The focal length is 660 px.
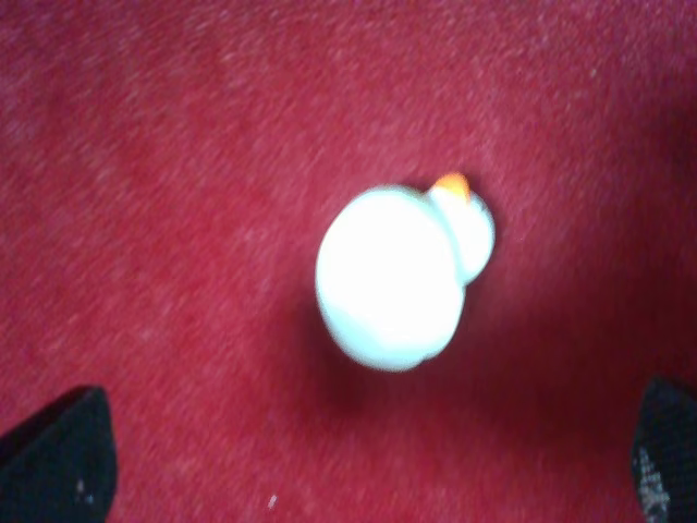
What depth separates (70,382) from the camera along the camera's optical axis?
0.633 feet

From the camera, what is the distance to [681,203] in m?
0.196

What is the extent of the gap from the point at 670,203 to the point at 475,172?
59 mm

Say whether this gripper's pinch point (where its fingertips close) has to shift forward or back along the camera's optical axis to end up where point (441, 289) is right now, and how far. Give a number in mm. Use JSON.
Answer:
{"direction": "forward", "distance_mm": 36}

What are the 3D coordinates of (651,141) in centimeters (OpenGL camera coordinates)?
(8.6, 3.6, -19.3)

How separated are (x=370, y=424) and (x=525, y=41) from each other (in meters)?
0.119

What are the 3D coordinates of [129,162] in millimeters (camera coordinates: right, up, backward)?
(-63, 29, -187)

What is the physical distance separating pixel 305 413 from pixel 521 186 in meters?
0.092

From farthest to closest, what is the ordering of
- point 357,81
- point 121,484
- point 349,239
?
point 357,81
point 349,239
point 121,484

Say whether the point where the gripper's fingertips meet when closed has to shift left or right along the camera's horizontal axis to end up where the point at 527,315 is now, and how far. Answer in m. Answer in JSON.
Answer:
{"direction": "right", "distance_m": 0.048}

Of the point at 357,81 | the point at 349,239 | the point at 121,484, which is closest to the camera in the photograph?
the point at 121,484

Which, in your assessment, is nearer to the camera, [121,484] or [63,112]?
[121,484]

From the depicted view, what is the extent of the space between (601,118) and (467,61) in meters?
0.042

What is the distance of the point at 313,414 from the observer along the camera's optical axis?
0.648 feet

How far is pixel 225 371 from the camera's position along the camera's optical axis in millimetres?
195

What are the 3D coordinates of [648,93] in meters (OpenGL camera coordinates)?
(0.084, 0.050, -0.192)

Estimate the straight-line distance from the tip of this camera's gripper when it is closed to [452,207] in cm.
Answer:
6.6

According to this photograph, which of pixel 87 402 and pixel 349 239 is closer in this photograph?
pixel 87 402

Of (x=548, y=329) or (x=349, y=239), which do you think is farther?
(x=548, y=329)

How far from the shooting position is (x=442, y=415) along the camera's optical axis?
20.0 centimetres

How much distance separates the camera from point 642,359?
20.1 cm

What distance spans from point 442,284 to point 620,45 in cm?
9.2

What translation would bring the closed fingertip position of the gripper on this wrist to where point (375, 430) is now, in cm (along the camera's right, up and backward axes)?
(0.3, -2.0, -7.5)

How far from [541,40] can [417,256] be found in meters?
0.078

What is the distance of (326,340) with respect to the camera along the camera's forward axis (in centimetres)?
19.5

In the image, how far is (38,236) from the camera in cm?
18.8

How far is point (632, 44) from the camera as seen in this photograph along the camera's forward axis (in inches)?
7.47
